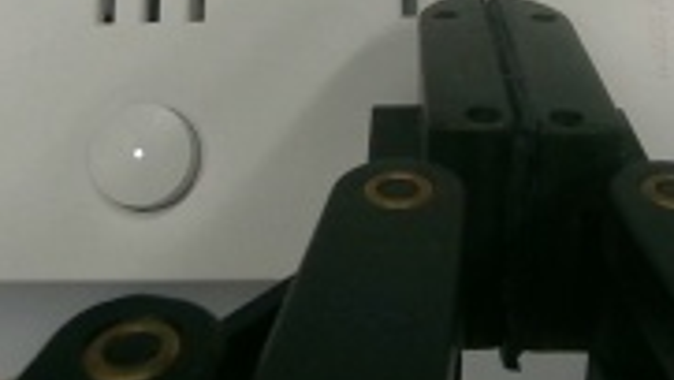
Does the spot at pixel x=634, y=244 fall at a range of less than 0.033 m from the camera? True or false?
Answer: false
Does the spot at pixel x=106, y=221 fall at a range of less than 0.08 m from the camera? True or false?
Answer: false
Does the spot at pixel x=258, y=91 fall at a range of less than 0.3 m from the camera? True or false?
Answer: true
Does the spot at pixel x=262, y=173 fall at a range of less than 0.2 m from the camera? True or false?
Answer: true
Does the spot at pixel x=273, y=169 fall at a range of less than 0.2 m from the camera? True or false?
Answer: true
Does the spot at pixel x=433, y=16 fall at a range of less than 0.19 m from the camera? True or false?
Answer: true
